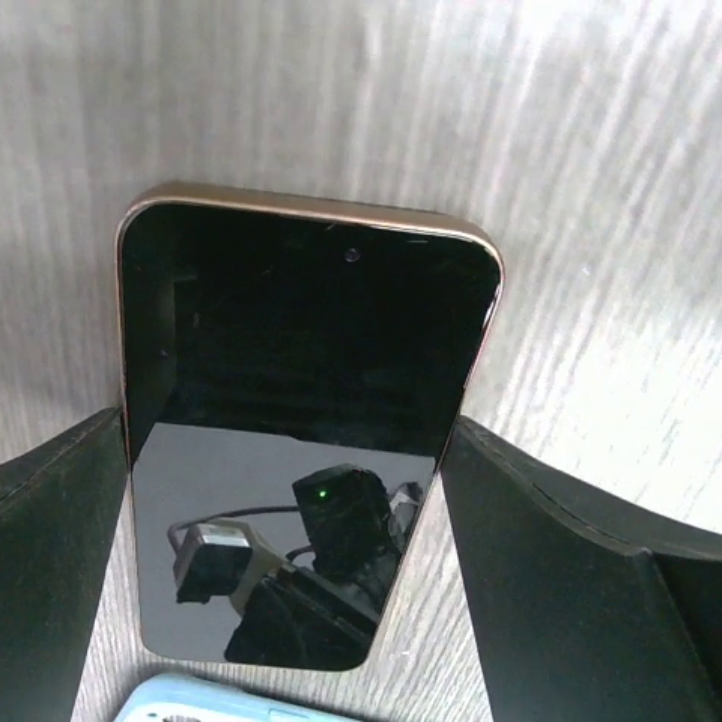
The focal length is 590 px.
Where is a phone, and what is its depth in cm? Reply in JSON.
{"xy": [303, 334], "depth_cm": 12.5}
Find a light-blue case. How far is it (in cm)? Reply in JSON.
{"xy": [163, 698], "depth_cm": 21.0}
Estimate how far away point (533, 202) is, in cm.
11.9
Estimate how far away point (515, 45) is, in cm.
10.3
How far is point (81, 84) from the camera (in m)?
0.108
